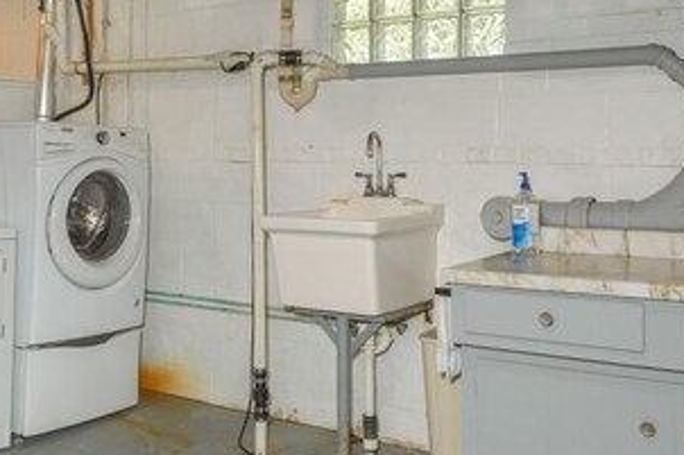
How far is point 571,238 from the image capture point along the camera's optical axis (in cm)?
326

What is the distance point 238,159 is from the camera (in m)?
4.18

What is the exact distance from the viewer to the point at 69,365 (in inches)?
149

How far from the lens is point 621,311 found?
2.54m

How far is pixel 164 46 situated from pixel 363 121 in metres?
1.29

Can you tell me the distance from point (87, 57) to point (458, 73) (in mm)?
2126

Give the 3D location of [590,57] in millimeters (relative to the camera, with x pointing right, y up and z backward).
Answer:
(897, 624, -3167)

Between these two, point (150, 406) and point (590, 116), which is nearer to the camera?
point (590, 116)

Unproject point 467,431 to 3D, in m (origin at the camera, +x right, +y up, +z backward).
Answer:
(0.39, -0.63, -2.81)

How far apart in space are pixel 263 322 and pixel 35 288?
0.99 meters

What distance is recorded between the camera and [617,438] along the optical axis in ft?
8.48

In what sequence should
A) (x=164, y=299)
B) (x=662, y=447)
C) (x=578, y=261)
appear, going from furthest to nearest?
(x=164, y=299) > (x=578, y=261) > (x=662, y=447)

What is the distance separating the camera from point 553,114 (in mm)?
3354

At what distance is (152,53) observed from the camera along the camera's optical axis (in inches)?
175

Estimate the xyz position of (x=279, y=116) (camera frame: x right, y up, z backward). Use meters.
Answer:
(-0.30, 0.53, -4.02)

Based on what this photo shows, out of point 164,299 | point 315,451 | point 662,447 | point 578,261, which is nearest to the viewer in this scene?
point 662,447

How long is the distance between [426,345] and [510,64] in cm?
113

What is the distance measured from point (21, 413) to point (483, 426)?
1987 millimetres

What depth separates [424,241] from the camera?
11.4 feet

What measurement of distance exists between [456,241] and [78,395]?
181 cm

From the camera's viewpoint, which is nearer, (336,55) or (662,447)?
(662,447)

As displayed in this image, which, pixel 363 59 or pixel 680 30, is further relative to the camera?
pixel 363 59

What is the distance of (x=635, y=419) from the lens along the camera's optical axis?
8.39ft
